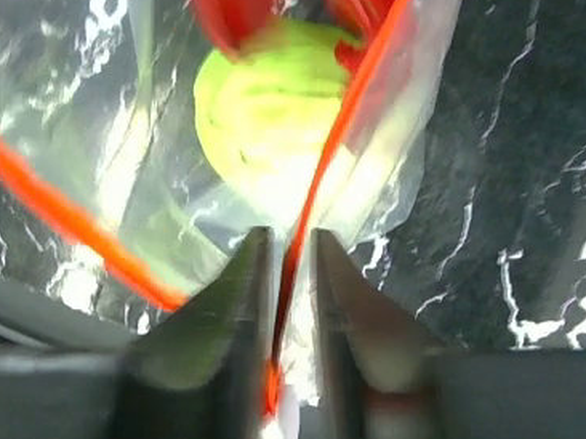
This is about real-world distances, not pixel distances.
**I'm wondering how far the point at (473,64) is from the point at (87,193).**
Around 228mm

**Which is closer: the point at (533,425), the point at (29,95)?**
The point at (533,425)

**Distance between the point at (101,274) and the point at (533,425) please**
Around 360mm

**Estimate how far from the lens the point at (473,64) is.**
Around 327mm

**Camera-to-point at (87,193) range?**
Around 363mm

